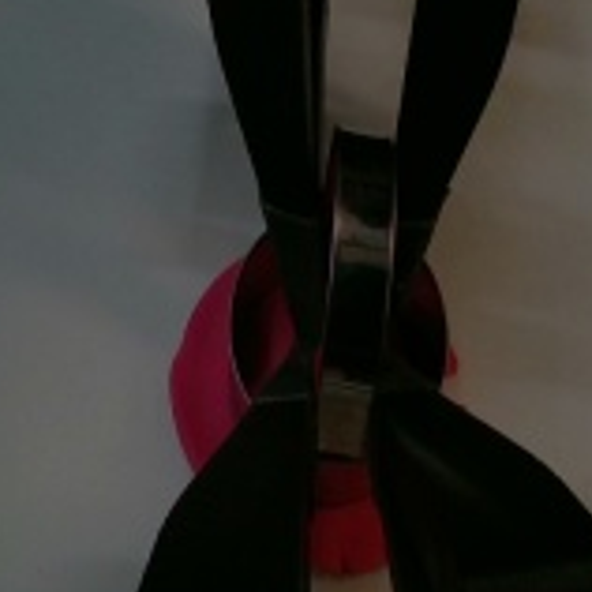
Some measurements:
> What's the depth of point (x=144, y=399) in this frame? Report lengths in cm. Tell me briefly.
Along the camera's viewing axis, point (x=144, y=399) is 14 centimeters out.
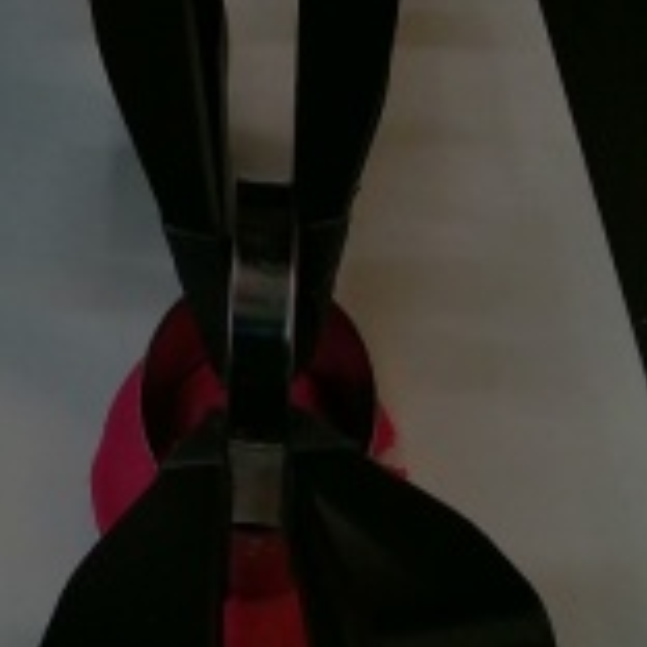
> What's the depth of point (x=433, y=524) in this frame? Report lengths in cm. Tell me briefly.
Along the camera's viewing axis, point (x=433, y=524) is 10 centimeters out.
